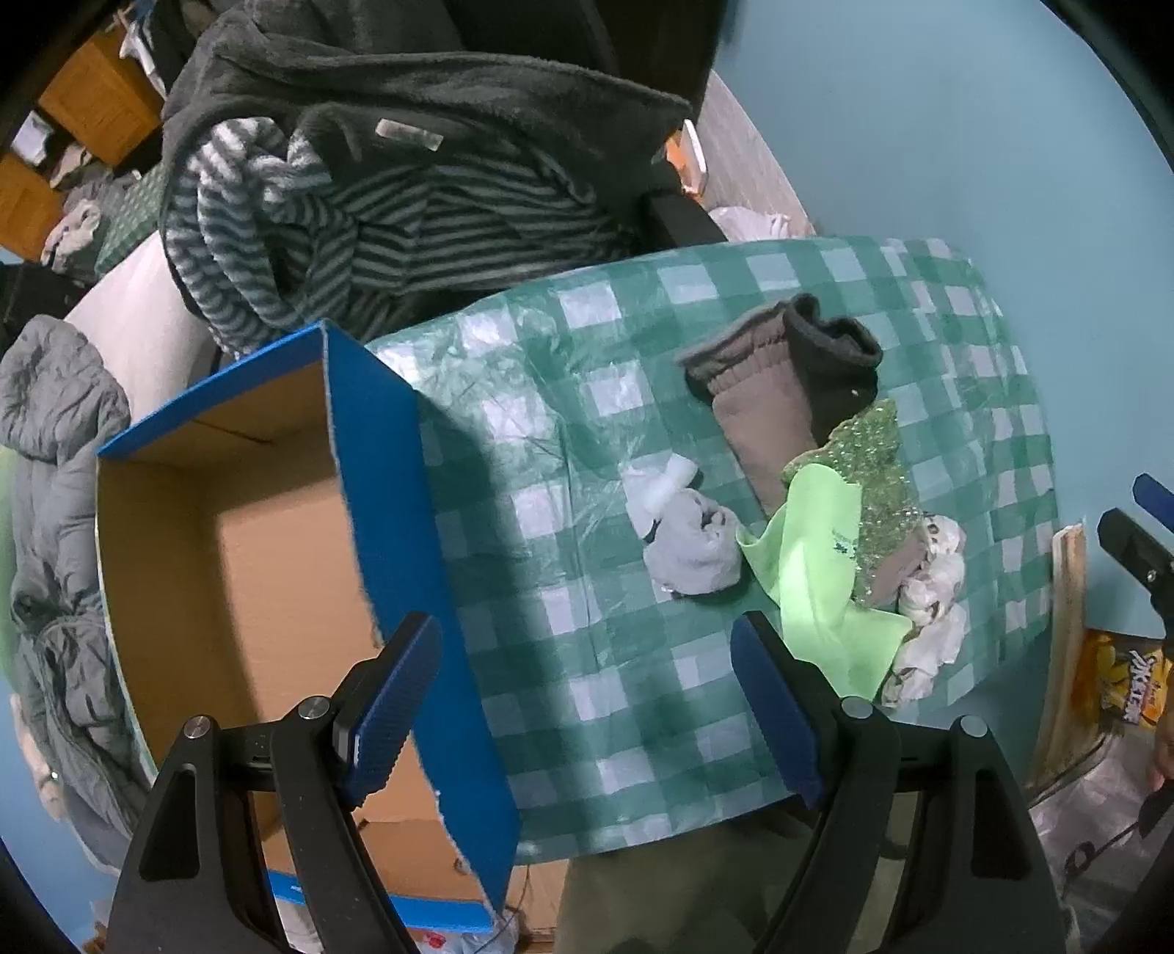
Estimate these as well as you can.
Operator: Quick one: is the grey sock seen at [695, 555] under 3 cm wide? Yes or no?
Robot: no
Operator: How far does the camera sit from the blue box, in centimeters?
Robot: 27.0 cm
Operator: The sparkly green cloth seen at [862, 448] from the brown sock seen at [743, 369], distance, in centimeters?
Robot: 7.8 cm
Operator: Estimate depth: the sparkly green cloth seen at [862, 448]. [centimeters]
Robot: 20.7 cm
